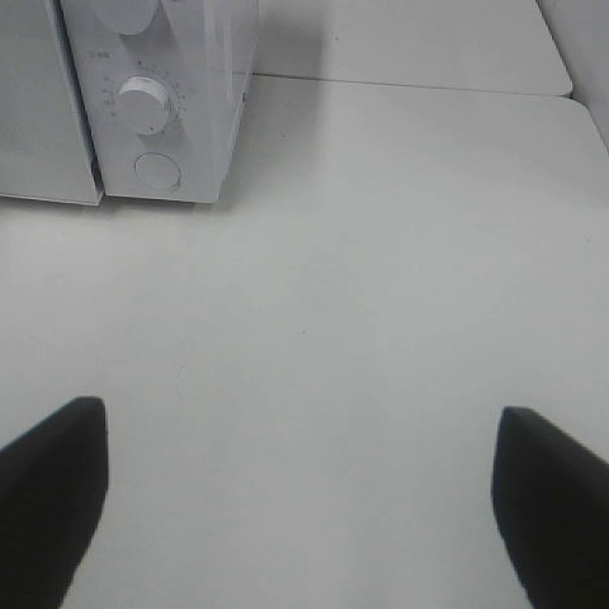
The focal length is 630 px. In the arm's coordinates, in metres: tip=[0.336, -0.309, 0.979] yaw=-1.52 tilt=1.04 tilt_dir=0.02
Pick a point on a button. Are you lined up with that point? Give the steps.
Button: at (154, 168)
Where the gripper would land, going straight down: below the picture
Error right in the picture: about -0.101 m
Error up in the picture: about 0.328 m
Picture right, in the arm's axes = (cos(yaw), sin(yaw)) = (cos(-1.52), sin(-1.52)) = (0.051, -0.999)
Picture up, in the arm's axes = (-sin(yaw), cos(yaw)) = (0.999, 0.051)
Move = error right * picture right + error up * picture up = -0.101 * (0.051, -0.999) + 0.328 * (0.999, 0.051) = (0.323, 0.118) m
Goal = tip + move = (0.336, -0.309) + (0.323, 0.118) = (0.659, -0.191) m
Distance to move = sqrt(0.323^2 + 0.118^2) = 0.344 m
Lined up (within 0.02 m)? 0.344 >= 0.02, so no
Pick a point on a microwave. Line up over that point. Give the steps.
Microwave: at (50, 100)
Where the gripper would land, going straight down: below the picture
Error right in the picture: about -0.170 m
Error up in the picture: about 0.338 m
Picture right, in the arm's axes = (cos(yaw), sin(yaw)) = (cos(-1.52), sin(-1.52)) = (0.051, -0.999)
Picture up, in the arm's axes = (-sin(yaw), cos(yaw)) = (0.999, 0.051)
Move = error right * picture right + error up * picture up = -0.170 * (0.051, -0.999) + 0.338 * (0.999, 0.051) = (0.329, 0.187) m
Goal = tip + move = (0.336, -0.309) + (0.329, 0.187) = (0.665, -0.122) m
Distance to move = sqrt(0.329^2 + 0.187^2) = 0.378 m
Lined up already (within 0.02 m)? 0.378 >= 0.02, so no
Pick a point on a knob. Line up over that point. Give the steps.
Knob: at (146, 108)
Where the gripper would land, going straight down: below the picture
Error right in the picture: about -0.098 m
Error up in the picture: about 0.318 m
Picture right, in the arm's axes = (cos(yaw), sin(yaw)) = (cos(-1.52), sin(-1.52)) = (0.051, -0.999)
Picture up, in the arm's axes = (-sin(yaw), cos(yaw)) = (0.999, 0.051)
Move = error right * picture right + error up * picture up = -0.098 * (0.051, -0.999) + 0.318 * (0.999, 0.051) = (0.313, 0.114) m
Goal = tip + move = (0.336, -0.309) + (0.313, 0.114) = (0.649, -0.195) m
Distance to move = sqrt(0.313^2 + 0.114^2) = 0.333 m
Lined up already (within 0.02 m)? 0.333 >= 0.02, so no
